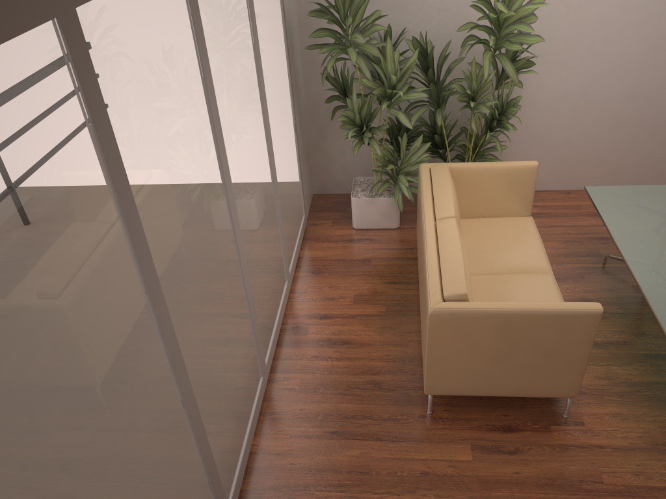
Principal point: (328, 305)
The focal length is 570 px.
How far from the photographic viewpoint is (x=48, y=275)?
1.38m

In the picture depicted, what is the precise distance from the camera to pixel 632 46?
15.3 ft

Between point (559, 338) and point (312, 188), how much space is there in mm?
3349

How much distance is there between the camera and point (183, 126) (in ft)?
7.37

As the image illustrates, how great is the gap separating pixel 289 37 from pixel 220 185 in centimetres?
233

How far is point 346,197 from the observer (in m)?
5.67

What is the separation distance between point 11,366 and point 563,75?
4.95 meters

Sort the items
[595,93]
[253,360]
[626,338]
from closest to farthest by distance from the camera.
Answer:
[253,360], [626,338], [595,93]

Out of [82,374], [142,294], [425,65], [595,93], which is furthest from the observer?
[595,93]

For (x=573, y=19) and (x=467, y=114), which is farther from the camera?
(x=467, y=114)

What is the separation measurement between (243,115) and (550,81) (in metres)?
3.08

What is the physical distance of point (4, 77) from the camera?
1.22m

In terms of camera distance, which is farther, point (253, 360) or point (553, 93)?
point (553, 93)

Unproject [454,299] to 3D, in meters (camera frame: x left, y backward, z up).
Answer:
(-0.65, -2.99, 0.03)

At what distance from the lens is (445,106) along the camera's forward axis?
4.65 m

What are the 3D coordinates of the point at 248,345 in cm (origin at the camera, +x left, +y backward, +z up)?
(45, -326, -23)

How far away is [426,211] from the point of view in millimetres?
3734

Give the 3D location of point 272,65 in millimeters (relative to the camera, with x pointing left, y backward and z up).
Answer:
(374, -3842, 1603)

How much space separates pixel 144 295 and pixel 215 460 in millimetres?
1078

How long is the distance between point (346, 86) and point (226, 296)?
262 centimetres

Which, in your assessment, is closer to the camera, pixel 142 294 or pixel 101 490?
pixel 101 490

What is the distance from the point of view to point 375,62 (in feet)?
15.8

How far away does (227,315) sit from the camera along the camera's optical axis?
285 centimetres
